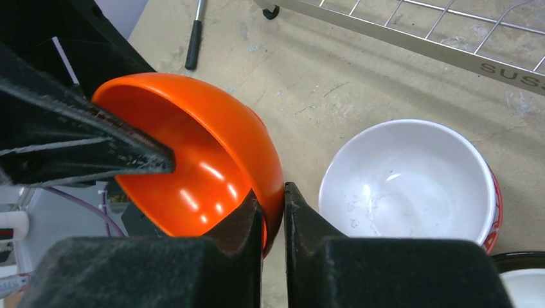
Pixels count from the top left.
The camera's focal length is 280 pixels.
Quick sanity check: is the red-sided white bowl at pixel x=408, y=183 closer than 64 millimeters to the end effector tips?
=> no
